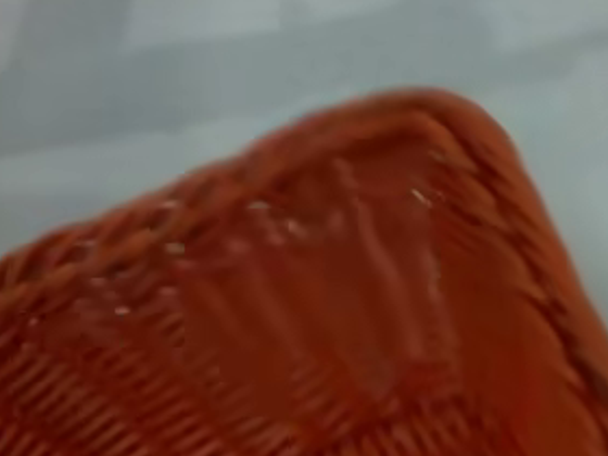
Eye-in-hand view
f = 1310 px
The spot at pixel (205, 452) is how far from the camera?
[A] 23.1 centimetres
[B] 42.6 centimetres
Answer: B
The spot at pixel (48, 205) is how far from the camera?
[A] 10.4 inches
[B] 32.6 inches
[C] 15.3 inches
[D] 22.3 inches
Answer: D
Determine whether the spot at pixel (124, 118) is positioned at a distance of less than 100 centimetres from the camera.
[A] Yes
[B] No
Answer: A
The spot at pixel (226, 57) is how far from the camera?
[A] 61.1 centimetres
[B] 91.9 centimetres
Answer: A
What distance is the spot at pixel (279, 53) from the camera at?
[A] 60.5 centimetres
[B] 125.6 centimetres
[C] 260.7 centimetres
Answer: A
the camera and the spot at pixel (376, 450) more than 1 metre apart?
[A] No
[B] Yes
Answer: A
